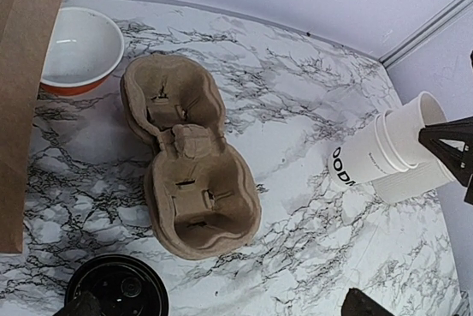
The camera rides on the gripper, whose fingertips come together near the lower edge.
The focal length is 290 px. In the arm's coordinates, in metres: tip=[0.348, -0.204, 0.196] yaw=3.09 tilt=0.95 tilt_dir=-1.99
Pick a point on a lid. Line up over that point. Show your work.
Lid: at (129, 291)
Where the gripper would land: (136, 293)
Error right in the picture ≈ -0.007 m
Error up in the picture ≈ 0.001 m
Picture right, in the arm's axes = (cos(yaw), sin(yaw)) = (cos(3.09), sin(3.09)) = (-0.999, 0.052)
Picture up, in the arm's axes = (-sin(yaw), cos(yaw)) = (-0.052, -0.999)
Move = error right × picture right + error up × picture up = -0.007 × (-0.999, 0.052) + 0.001 × (-0.052, -0.999) = (0.007, -0.001) m
Goal = tip + move = (0.348, -0.204) + (0.007, -0.001) = (0.355, -0.205) m
Distance to move = √(0.007² + (-0.001)²) = 0.007 m
Already lined up (within 0.02 m)? 0.007 < 0.02, so yes
